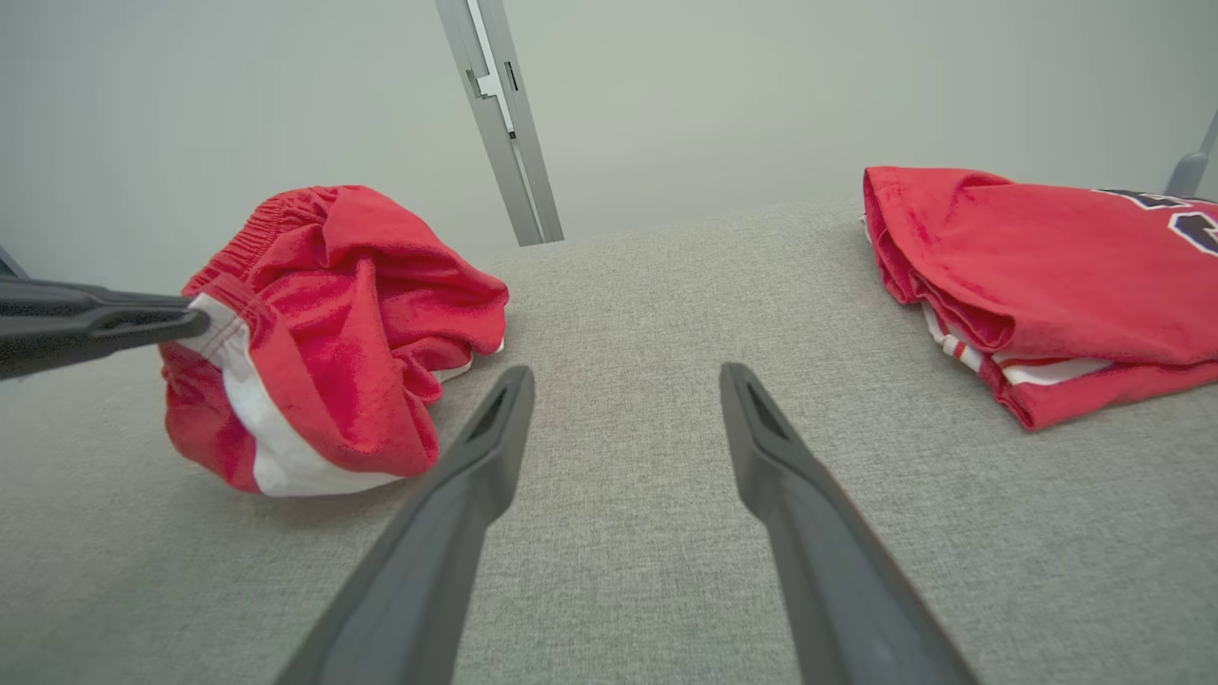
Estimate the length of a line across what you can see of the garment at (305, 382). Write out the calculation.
Physical size ≈ 15.7 cm
Opposite edges: (242, 491), (406, 209)
Size in the image = √((406 − 242)² + (491 − 209)²) = 326 px
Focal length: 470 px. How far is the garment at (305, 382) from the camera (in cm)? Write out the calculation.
Depth = focal length × physical size ÷ size in the image = 470 × 15.7 ÷ 326 = 22.6 cm
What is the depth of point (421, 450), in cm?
20.9
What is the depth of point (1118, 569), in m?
0.144
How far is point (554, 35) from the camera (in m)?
0.599
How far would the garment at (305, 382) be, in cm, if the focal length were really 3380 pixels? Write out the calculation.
Depth = focal length × physical size ÷ size in the image = 3380 × 15.7 ÷ 326 = 162.8 cm
